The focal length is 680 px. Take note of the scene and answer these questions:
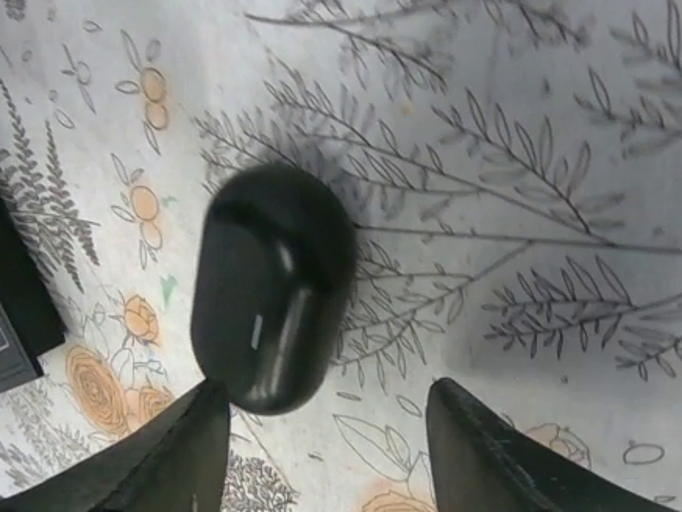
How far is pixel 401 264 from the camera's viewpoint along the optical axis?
0.153 m

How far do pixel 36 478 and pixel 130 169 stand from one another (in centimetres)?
21.2

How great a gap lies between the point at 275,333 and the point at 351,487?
6.3 centimetres

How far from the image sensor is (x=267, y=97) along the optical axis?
162 millimetres

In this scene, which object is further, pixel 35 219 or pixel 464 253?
pixel 35 219

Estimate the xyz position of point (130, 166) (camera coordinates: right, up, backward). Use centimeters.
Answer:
(-6.3, 2.6, -20.3)

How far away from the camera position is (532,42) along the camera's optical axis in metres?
0.122

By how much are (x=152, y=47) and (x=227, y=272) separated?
68 millimetres

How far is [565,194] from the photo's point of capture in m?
0.126

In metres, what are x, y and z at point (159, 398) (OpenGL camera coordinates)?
(-0.064, -0.051, -0.235)

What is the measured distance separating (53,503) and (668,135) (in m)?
0.106

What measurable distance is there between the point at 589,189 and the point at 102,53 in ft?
0.460

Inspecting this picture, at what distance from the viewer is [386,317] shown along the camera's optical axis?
16.1 cm

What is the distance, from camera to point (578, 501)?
0.078m

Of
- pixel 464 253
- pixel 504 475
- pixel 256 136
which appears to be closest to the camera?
pixel 504 475

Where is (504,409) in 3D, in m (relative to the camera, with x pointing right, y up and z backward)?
(0.036, -0.034, -0.149)

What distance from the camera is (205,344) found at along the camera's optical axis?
0.168 m

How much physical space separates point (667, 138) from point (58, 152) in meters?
0.184

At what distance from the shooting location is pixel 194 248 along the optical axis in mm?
197

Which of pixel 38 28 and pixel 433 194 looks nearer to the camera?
pixel 433 194

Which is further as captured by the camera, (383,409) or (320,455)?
(320,455)

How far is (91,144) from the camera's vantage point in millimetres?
211

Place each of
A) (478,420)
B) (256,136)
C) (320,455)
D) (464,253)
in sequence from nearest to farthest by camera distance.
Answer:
(478,420) < (464,253) < (256,136) < (320,455)
